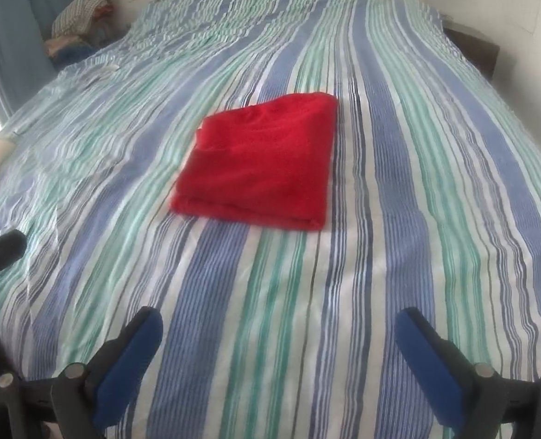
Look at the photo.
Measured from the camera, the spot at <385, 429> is 0.174 meters away.
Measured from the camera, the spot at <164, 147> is 0.436 meters away.
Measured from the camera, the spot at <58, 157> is 0.479 meters away.
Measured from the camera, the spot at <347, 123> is 0.419 meters away.
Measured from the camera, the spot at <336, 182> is 0.350 meters away.
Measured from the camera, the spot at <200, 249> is 0.304 meters away.
